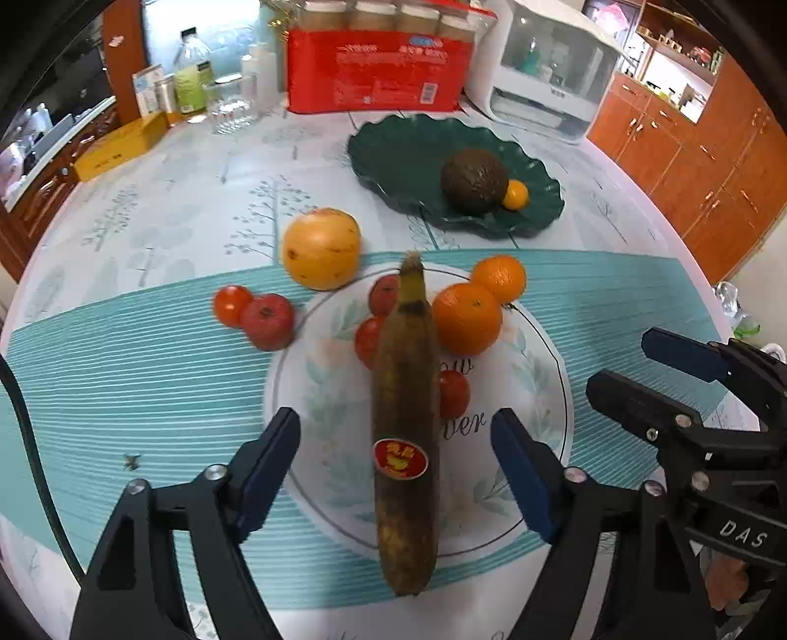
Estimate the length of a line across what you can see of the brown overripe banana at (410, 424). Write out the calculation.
Physical size ≈ 3.1 cm
Edges: (371, 424), (439, 424)
Size in pixels = 439 − 371 = 68 px
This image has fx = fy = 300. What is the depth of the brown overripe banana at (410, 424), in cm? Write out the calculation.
Depth = focal length × physical size / size in pixels = 300 × 3.1 / 68 = 13.7 cm
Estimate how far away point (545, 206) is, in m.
0.269
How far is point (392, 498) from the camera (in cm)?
12.2
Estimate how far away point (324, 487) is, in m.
0.147
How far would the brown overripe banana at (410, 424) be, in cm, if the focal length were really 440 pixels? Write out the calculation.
Depth = focal length × physical size / size in pixels = 440 × 3.1 / 68 = 20.1 cm
